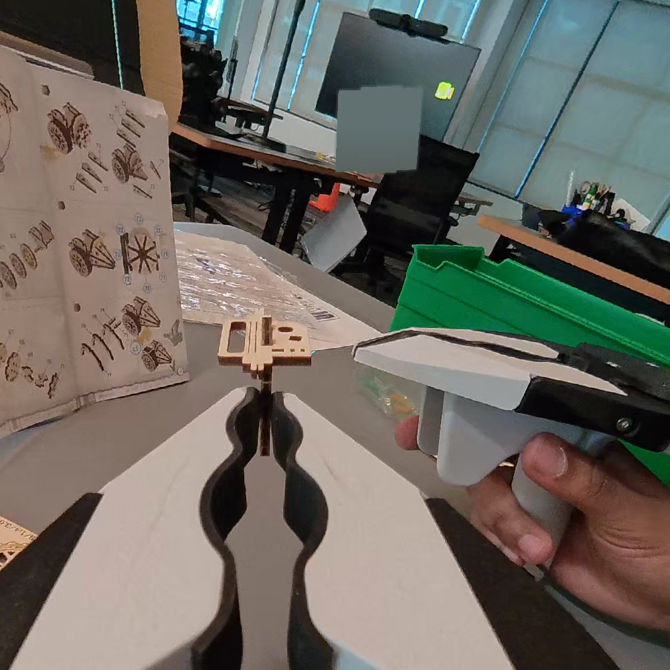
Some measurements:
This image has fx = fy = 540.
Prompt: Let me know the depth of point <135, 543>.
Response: Approximately 76 millimetres.

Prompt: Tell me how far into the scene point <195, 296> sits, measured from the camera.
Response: Approximately 505 millimetres.

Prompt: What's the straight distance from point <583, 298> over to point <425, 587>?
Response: Approximately 626 millimetres.

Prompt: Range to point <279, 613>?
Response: Approximately 202 millimetres.

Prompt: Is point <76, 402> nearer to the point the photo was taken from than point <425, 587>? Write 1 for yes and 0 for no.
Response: 0

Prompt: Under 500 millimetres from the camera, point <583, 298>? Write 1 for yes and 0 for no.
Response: 0

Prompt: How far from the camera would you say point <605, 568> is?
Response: Approximately 266 millimetres.

